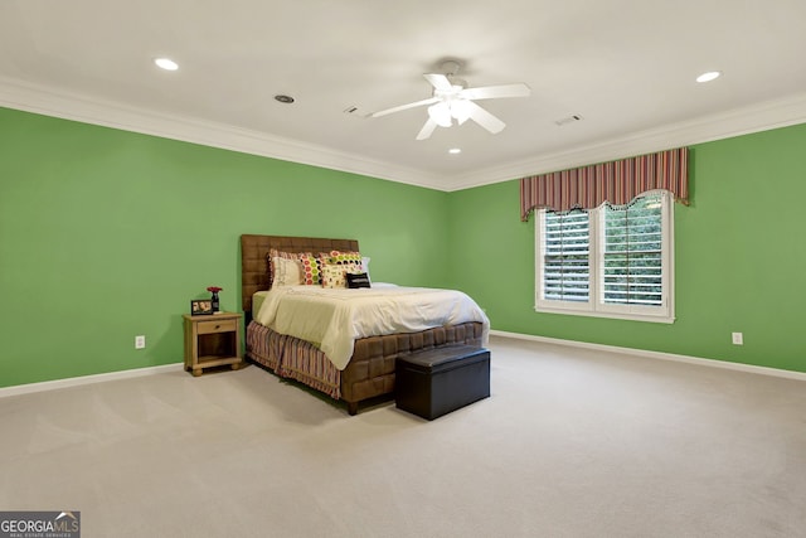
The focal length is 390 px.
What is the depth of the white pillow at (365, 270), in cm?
499.4
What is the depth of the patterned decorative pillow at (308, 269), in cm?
460.9
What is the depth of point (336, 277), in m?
4.488
